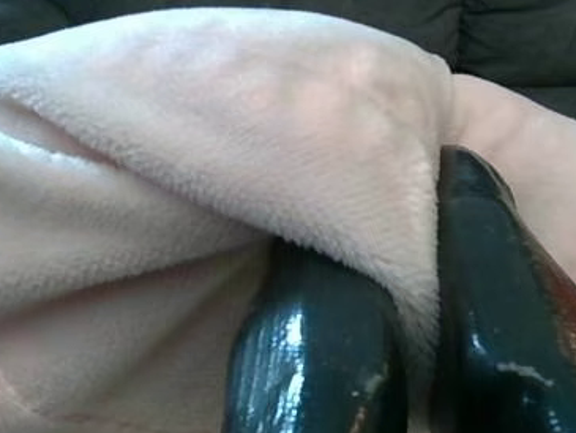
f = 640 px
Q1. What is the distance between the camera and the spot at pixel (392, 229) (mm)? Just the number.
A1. 63

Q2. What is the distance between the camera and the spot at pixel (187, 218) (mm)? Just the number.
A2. 71

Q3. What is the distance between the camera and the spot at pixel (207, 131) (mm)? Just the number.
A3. 71

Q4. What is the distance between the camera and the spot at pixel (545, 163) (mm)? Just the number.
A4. 100

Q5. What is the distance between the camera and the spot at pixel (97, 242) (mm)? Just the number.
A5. 75

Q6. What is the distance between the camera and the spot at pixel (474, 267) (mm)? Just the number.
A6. 60

